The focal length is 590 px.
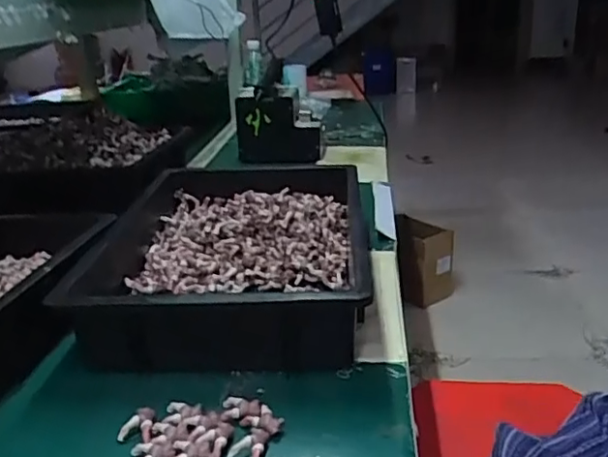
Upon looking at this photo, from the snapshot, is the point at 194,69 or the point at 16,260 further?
the point at 194,69

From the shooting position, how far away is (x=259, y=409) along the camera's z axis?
52.0cm

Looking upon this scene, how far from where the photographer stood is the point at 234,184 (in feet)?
3.12

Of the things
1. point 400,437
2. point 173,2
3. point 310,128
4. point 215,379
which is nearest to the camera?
point 400,437

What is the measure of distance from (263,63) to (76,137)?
0.59 metres

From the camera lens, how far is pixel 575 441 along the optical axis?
321 mm

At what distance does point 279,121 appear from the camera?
1.23m

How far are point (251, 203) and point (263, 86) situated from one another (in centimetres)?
51.5

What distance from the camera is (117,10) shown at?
1.01 m

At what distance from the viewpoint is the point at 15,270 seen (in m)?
0.75

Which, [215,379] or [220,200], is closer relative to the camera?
[215,379]

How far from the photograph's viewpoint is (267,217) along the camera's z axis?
2.639 ft

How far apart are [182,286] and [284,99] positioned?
2.077 ft

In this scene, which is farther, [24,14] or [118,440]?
[24,14]

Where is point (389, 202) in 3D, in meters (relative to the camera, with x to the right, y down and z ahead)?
(0.159, -0.048, 1.090)

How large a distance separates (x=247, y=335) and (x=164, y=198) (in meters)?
0.38

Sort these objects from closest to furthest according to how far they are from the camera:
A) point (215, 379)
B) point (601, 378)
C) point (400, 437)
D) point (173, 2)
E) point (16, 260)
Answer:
point (400, 437)
point (215, 379)
point (16, 260)
point (173, 2)
point (601, 378)

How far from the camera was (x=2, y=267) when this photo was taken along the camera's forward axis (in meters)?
0.77

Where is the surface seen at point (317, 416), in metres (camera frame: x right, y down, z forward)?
(0.012, 0.167, 0.521)

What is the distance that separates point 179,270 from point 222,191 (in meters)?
0.26

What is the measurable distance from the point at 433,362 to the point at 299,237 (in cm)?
116.0

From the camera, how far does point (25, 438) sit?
1.680ft

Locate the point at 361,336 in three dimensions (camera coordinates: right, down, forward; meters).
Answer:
(0.061, 0.115, 0.627)
